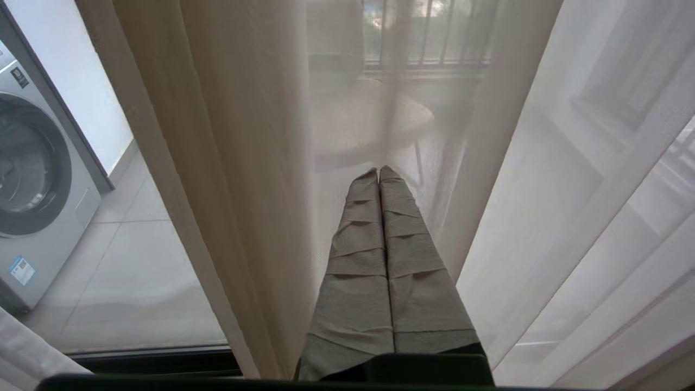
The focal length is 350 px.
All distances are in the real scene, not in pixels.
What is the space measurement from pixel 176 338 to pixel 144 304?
208mm

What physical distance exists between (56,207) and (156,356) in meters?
0.704

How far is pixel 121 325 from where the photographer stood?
48.30 inches

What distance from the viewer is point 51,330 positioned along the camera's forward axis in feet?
3.945

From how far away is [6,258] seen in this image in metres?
1.108

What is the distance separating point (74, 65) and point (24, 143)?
0.478 meters

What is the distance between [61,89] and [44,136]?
259mm

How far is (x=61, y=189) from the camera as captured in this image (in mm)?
1320

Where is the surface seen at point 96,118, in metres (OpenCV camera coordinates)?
(-1.193, -0.362, 1.627)

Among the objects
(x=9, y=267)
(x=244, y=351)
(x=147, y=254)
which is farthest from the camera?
(x=147, y=254)

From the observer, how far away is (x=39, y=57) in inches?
51.45

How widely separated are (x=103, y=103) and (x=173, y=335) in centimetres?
120.6

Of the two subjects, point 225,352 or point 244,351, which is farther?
point 225,352

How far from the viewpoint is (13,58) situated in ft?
3.875

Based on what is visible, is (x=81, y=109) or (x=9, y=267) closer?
(x=9, y=267)

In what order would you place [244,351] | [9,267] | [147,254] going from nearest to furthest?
[244,351]
[9,267]
[147,254]

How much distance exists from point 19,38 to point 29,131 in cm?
33.3

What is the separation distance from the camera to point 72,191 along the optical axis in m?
1.400

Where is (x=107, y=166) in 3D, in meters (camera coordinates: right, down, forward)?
(-1.182, -0.140, 1.686)

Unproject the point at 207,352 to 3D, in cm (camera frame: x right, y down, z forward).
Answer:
(-47.0, 51.0, 113.7)

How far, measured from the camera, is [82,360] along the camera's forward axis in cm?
106.9

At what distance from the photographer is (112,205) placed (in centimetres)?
164.8
